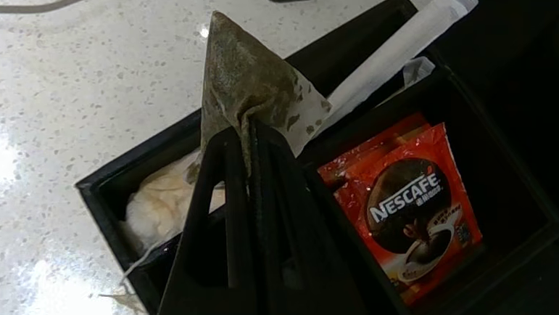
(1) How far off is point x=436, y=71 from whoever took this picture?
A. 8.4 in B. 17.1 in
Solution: A
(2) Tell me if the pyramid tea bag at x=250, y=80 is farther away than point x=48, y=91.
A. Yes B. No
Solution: B
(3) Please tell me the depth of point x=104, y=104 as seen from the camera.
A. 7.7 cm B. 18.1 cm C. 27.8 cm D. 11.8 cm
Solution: C
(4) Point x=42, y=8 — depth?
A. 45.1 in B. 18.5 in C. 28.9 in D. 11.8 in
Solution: D
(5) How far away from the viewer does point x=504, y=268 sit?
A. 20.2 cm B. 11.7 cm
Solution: A
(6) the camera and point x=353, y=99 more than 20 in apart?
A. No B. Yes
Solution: A
